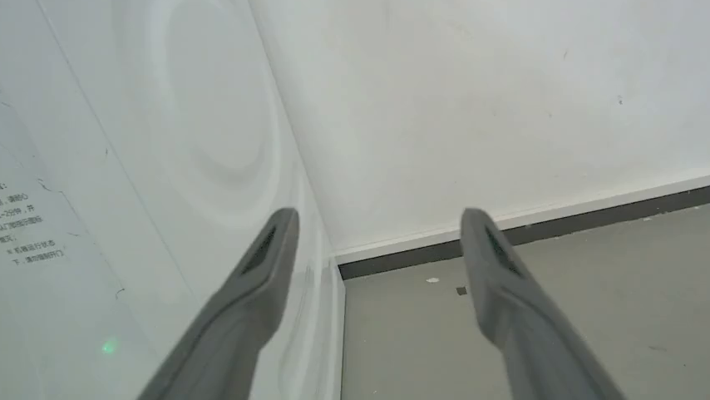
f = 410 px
[request] Where along the depth axis is the washing machine at (50, 150), counting from the camera? In metres, please.
[reply] Around 0.198 m
[request] Tell me how far it is between the surface at (495, 171) and the washing machine at (50, 150). In metres, please.
[reply] Around 0.682 m
[request] Distance of the surface at (371, 202) relative to the surface at (116, 323)? In metres, please.
[reply] Around 0.574 m
